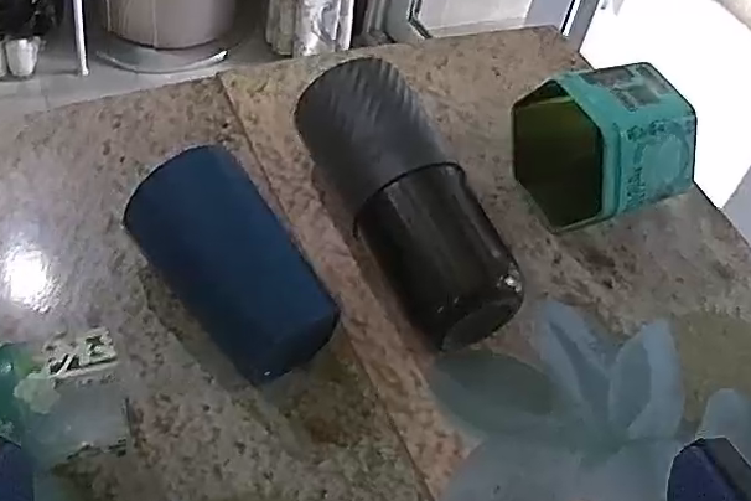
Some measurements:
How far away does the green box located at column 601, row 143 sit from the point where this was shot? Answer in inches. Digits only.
17.5
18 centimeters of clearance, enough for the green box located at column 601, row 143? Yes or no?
yes
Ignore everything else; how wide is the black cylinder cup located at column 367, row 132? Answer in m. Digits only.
0.070
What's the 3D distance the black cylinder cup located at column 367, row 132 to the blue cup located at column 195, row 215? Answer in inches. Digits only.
4.6
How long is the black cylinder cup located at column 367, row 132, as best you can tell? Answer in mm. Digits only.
187
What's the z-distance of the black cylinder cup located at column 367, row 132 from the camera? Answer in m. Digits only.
0.442
